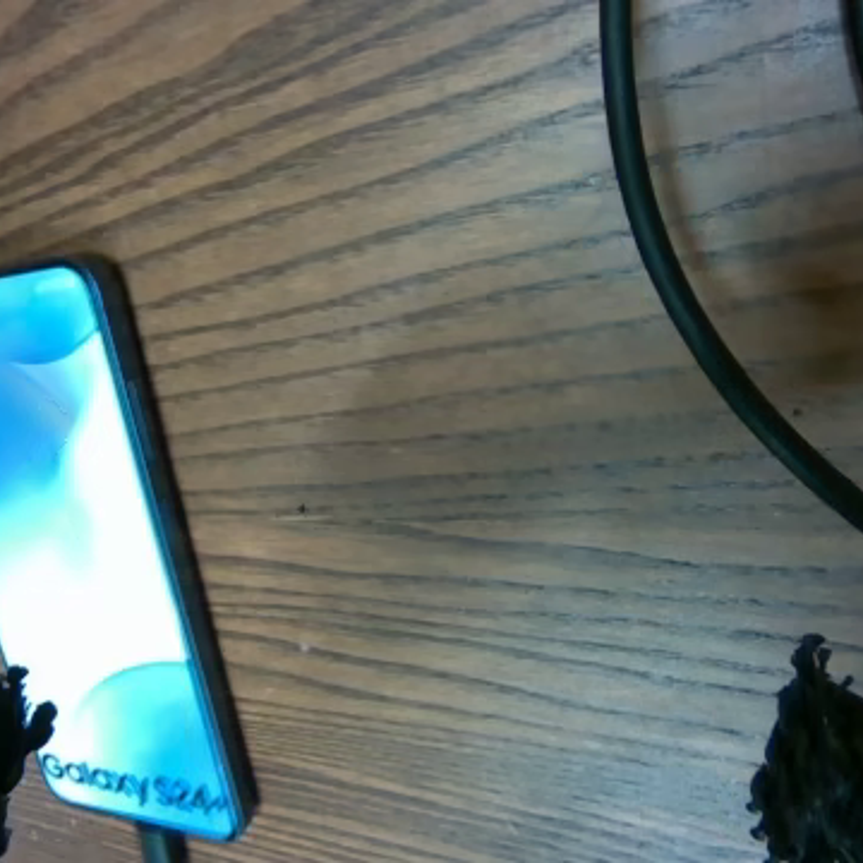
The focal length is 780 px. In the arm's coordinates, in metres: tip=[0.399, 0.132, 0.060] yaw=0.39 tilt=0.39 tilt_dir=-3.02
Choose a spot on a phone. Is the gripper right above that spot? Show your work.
Phone: at (17, 339)
Going straight down, the gripper lands at: (530, 501)
Error right in the picture ≈ -0.122 m
Error up in the picture ≈ 0.023 m
Picture right, in the arm's axes = (cos(yaw), sin(yaw)) = (cos(0.39), sin(0.39)) = (0.925, 0.380)
Picture up, in the arm's axes = (-sin(yaw), cos(yaw)) = (-0.380, 0.925)
Move = error right · picture right + error up · picture up = -0.122 · (0.925, 0.380) + 0.023 · (-0.380, 0.925) = (-0.122, -0.025) m
New position = tip + move = (0.399, 0.132) + (-0.122, -0.025) = (0.277, 0.107) m
Length of the move = √((-0.122)² + (-0.025)²) = 0.125 m
Lined up (within 0.02 m)? 0.125 ≥ 0.02, so no
